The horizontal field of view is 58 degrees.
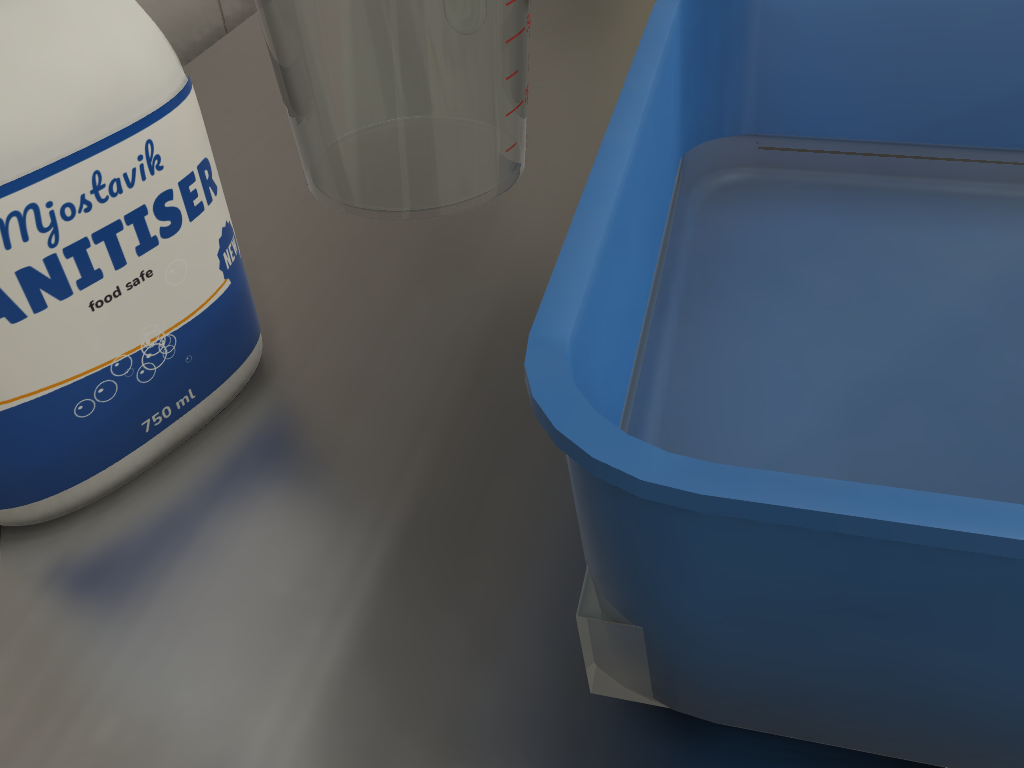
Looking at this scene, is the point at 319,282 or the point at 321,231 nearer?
the point at 319,282

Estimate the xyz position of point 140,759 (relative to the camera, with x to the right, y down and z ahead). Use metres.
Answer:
(-0.084, 0.085, 0.207)

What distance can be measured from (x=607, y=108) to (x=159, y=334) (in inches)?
11.09

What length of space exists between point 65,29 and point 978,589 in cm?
22.5

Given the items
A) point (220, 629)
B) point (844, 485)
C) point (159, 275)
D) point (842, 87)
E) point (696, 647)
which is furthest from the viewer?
point (842, 87)

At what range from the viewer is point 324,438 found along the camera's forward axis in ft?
0.94

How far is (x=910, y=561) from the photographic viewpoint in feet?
0.48

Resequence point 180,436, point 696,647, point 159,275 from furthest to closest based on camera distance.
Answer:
point 180,436, point 159,275, point 696,647

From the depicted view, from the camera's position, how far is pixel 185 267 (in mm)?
262

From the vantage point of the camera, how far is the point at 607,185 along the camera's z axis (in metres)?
0.22

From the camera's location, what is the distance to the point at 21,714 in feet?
0.71

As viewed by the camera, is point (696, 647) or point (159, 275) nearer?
point (696, 647)

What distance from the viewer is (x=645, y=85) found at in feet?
0.85

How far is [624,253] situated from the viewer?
8.96 inches

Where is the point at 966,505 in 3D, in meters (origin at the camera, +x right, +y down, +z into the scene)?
(0.067, 0.018, 0.136)

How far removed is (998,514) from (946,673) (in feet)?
0.16

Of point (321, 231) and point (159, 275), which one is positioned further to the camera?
point (321, 231)

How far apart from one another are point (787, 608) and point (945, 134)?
24.6 centimetres

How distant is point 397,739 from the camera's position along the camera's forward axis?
0.683 feet

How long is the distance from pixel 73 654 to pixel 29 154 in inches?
4.81

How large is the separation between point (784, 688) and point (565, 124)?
0.33 meters

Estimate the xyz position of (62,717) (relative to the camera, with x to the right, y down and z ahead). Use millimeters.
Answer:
(-106, 79, 216)

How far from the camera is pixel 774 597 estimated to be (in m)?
0.16
